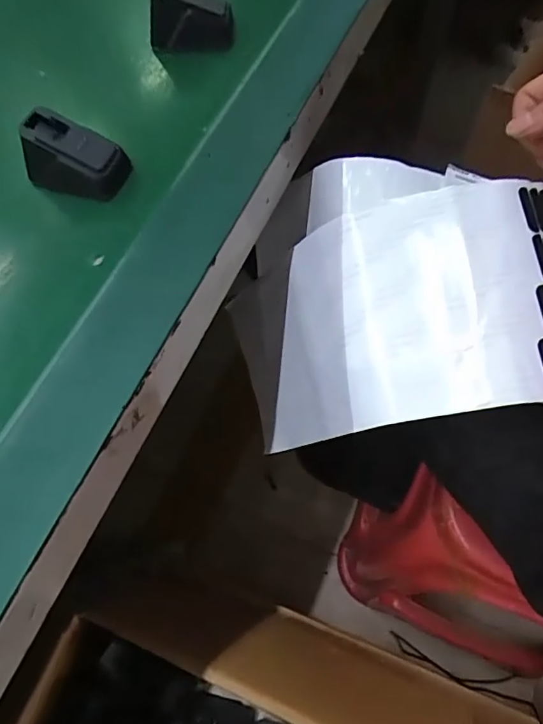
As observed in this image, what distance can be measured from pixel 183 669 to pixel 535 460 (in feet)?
1.328

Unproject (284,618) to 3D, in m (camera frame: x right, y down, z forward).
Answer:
(0.017, 0.338, 0.655)

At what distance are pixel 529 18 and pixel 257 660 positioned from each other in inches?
62.01

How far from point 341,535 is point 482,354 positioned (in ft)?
2.205

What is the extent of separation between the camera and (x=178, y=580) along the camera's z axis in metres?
0.707

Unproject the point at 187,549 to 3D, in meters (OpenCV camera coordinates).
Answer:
(-0.152, 0.338, 0.895)

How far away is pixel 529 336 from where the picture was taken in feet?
1.064

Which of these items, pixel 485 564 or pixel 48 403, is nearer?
pixel 48 403

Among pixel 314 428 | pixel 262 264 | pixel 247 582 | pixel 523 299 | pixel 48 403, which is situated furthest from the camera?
pixel 247 582

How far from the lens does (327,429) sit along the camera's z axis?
1.310 ft

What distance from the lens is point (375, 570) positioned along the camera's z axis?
0.762 m

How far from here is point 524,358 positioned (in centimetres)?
32.0

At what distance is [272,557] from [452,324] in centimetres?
70.6

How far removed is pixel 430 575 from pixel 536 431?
12.98 inches

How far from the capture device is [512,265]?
34.0 centimetres

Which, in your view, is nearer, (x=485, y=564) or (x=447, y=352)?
(x=447, y=352)

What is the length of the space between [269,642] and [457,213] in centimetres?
51.3

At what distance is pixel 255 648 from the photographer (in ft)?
1.849

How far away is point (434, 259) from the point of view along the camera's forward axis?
1.155 feet

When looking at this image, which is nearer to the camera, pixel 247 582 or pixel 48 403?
pixel 48 403

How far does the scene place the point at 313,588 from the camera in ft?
2.949

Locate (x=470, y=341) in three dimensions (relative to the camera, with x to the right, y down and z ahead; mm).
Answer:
(131, -13, 328)

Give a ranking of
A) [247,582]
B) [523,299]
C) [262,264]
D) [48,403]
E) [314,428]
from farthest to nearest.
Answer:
[247,582] → [262,264] → [314,428] → [523,299] → [48,403]
